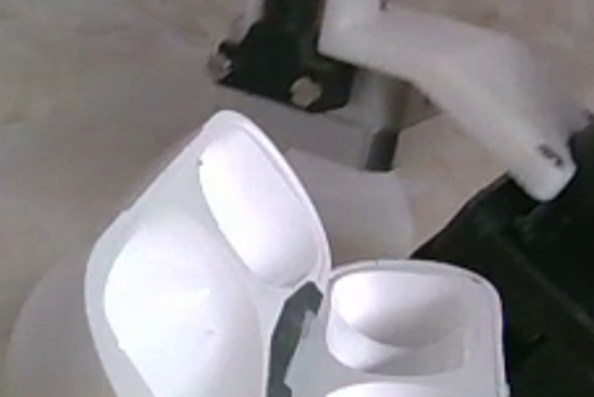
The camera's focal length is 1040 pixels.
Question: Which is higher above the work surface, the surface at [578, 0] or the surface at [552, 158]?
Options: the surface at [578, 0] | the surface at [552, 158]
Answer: the surface at [552, 158]

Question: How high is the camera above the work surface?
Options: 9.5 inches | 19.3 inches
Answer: 9.5 inches

